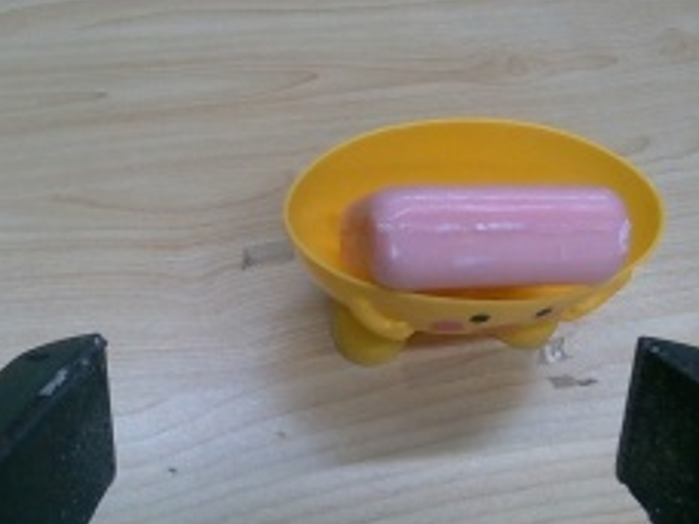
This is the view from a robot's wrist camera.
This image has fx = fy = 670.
The overall length of the slick pink soap bar located at [492, 237] works out to 0.075m.
In this image, the depth of the light yellow plastic dish located at [329, 209] is roughly 0.224m.
Side to side, the width of the slick pink soap bar located at [492, 237] is about 0.029m.
The distance separating the light yellow plastic dish located at [329, 209] and the slick pink soap bar located at [492, 237] is roughly 0.061m.
The camera sees the slick pink soap bar located at [492, 237] at a depth of 0.184m.
